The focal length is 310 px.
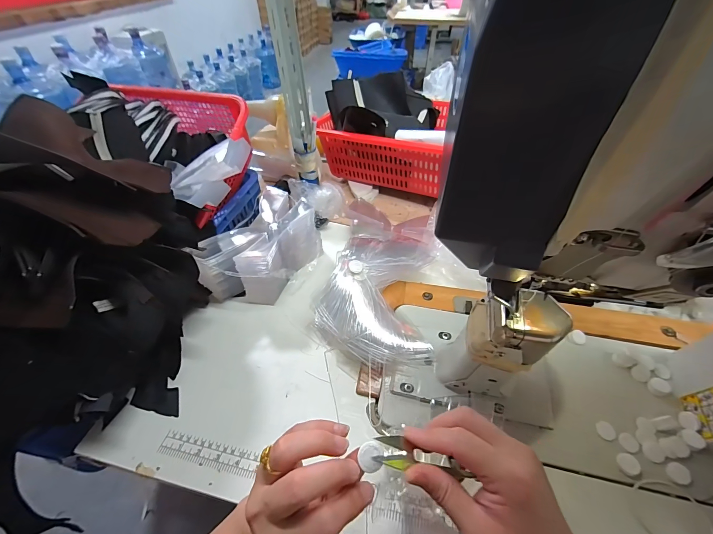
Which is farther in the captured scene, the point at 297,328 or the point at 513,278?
the point at 297,328

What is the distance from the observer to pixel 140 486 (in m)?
0.93

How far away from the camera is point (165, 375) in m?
0.43

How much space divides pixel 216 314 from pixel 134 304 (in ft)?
0.49

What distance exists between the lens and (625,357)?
40.9 cm

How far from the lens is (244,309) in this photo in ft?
1.72

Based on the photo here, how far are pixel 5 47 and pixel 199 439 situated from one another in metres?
2.23

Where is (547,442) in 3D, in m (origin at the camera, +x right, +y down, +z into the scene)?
(0.231, 0.212, 0.372)

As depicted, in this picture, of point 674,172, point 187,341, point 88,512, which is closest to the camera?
point 674,172

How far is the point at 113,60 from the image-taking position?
62.46 inches

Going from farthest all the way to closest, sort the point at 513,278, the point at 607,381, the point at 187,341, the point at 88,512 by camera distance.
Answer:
1. the point at 88,512
2. the point at 187,341
3. the point at 607,381
4. the point at 513,278

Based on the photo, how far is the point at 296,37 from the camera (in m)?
0.52

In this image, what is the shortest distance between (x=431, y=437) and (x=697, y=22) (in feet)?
0.80

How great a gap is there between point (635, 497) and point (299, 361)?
16.53 inches

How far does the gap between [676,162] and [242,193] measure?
662 millimetres

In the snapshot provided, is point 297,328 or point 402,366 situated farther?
point 297,328

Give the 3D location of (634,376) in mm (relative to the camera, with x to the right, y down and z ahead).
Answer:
(365, 144, 405)

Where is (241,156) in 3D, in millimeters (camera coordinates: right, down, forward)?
(-201, -192, 537)

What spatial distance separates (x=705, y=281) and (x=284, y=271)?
480 millimetres

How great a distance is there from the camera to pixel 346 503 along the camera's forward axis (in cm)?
19.9

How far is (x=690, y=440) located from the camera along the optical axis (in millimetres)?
351

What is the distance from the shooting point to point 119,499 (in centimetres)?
90.3
